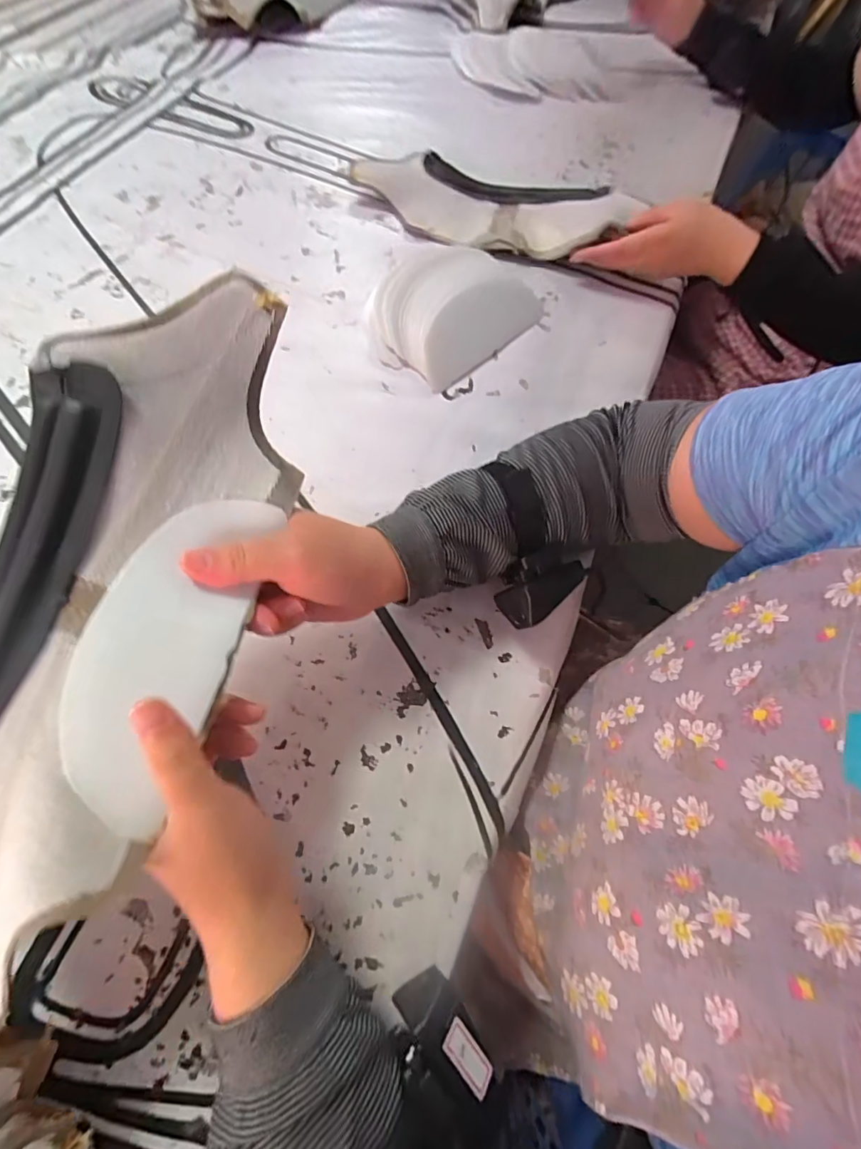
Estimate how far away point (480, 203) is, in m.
0.562
